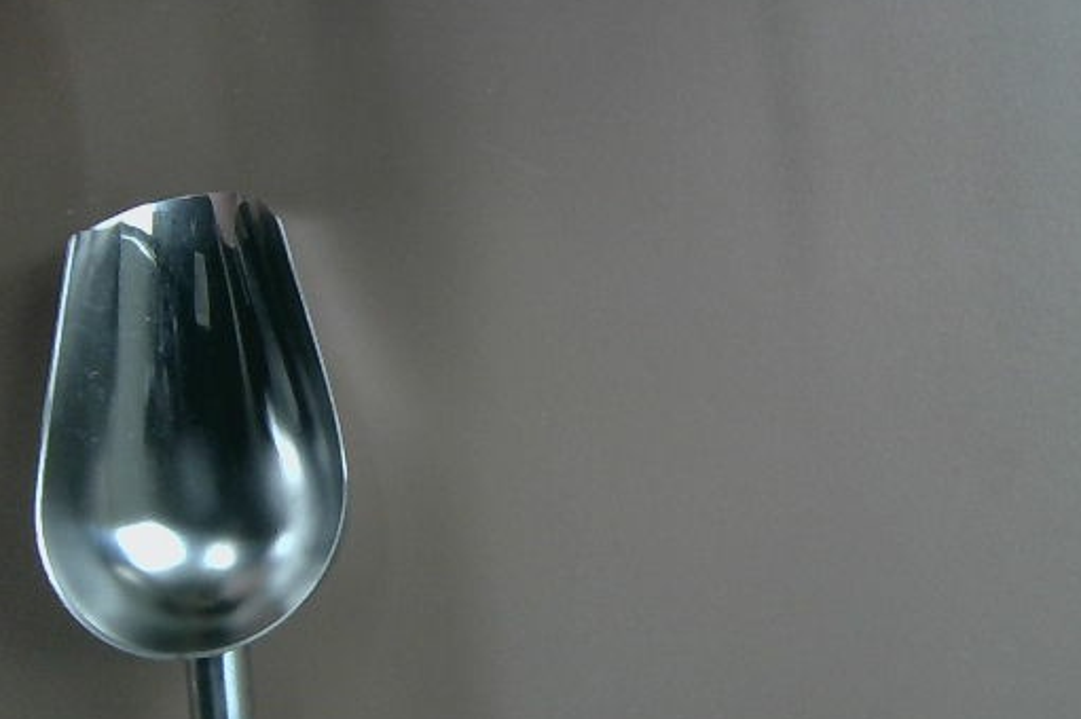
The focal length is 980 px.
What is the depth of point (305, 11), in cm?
33.1
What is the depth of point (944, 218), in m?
0.336
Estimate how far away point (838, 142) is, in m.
0.335
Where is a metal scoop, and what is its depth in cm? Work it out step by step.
Pixel: (189, 455)
Edge pixels: (37, 492), (343, 514)
Apparent size = sqrt((343 - 37)^2 + (514 - 492)^2) = 307 px
Real size ≈ 9.3 cm
Distance from the camera = focal length * real size / apparent size = 980 * 9.3 / 307 = 29.7 cm
